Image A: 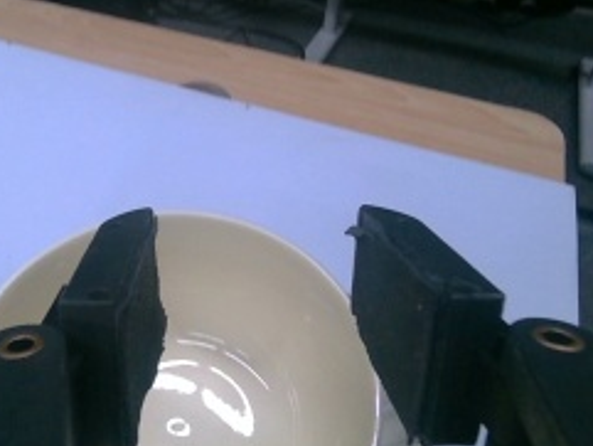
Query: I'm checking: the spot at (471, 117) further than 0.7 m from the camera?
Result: No
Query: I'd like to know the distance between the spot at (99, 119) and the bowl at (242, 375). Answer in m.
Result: 0.197 m
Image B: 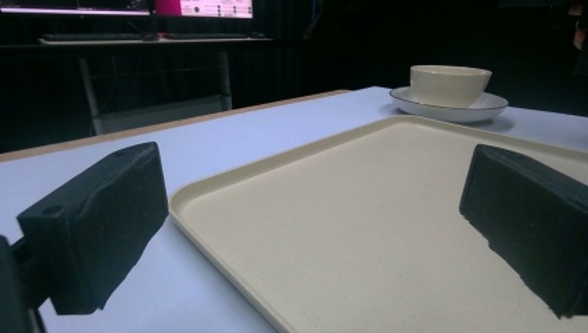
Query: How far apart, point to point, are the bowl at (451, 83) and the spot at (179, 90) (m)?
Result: 1.753 m
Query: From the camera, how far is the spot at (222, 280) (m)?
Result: 0.178 m
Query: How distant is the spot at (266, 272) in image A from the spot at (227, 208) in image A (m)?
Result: 0.095 m
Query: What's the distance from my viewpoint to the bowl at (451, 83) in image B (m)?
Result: 0.454 m
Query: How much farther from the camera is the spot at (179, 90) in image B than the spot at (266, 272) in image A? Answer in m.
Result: 1.680 m
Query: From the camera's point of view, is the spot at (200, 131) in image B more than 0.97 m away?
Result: No
